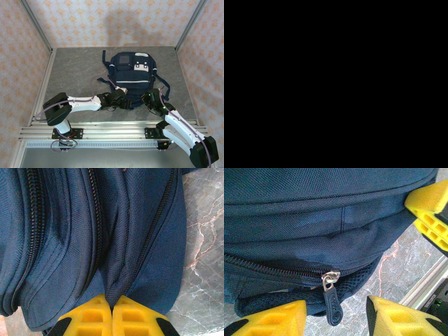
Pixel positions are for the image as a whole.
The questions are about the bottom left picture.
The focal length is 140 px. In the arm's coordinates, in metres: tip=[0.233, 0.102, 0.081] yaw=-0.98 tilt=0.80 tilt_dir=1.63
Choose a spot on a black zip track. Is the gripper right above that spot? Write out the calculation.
Black zip track: at (154, 227)
Where the gripper would land: (131, 293)
Error right in the picture: about 0.015 m
Error up in the picture: about 0.051 m
Picture right, in the arm's axes = (cos(yaw), sin(yaw)) = (cos(-0.98), sin(-0.98)) = (0.557, -0.830)
Picture up, in the arm's axes = (-sin(yaw), cos(yaw)) = (0.830, 0.557)
Move = error right * picture right + error up * picture up = 0.015 * (0.557, -0.830) + 0.051 * (0.830, 0.557) = (0.051, 0.016) m
Goal = tip + move = (0.233, 0.102) + (0.051, 0.016) = (0.284, 0.118) m
Distance to move = sqrt(0.051^2 + 0.016^2) = 0.053 m
Lined up (within 0.02 m)? 0.053 >= 0.02, so no
